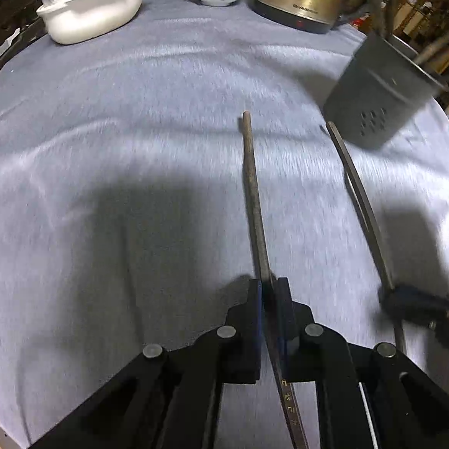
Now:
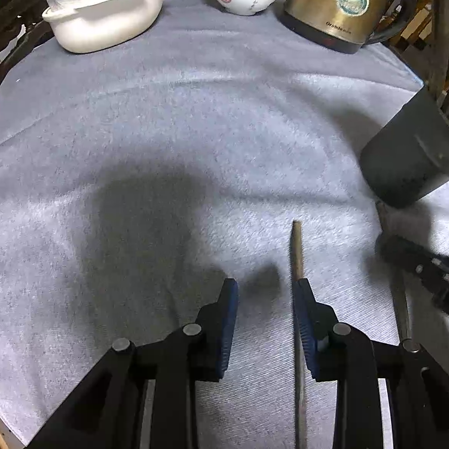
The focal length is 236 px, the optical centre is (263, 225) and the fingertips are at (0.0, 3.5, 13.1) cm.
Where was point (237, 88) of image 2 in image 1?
[204, 57]
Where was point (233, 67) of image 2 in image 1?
[202, 43]
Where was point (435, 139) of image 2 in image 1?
[387, 68]
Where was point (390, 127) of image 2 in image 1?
[346, 72]
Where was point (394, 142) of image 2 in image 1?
[353, 84]
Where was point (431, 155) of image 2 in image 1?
[387, 83]
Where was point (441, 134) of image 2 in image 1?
[392, 61]
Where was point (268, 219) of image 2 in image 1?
[222, 149]
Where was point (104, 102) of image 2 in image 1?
[87, 76]
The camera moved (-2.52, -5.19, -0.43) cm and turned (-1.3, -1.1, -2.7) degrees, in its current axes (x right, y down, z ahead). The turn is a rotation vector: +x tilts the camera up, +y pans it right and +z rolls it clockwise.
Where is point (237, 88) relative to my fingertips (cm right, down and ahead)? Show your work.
In image 1: (204, 57)
Lens distortion: too large to triangulate
Depth ≈ 19.6 cm
Right of the camera ≈ -2.5 cm
Down from the camera ≈ -13.1 cm
From the fingertips = (right, down, depth) − fingertips = (-2.5, -13.1, 19.6) − (0.0, 3.5, 13.1) = (-2.5, -16.6, 6.5) cm
Between the fingers? no
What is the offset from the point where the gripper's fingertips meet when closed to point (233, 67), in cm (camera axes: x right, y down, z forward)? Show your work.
In image 1: (202, 43)
Lens distortion: too large to triangulate
Depth ≈ 20.7 cm
Right of the camera ≈ -3.2 cm
Down from the camera ≈ -16.7 cm
From the fingertips = (right, down, depth) − fingertips = (-3.2, -16.7, 20.7) − (0.0, 3.5, 13.1) = (-3.2, -20.2, 7.6) cm
Between the fingers? no
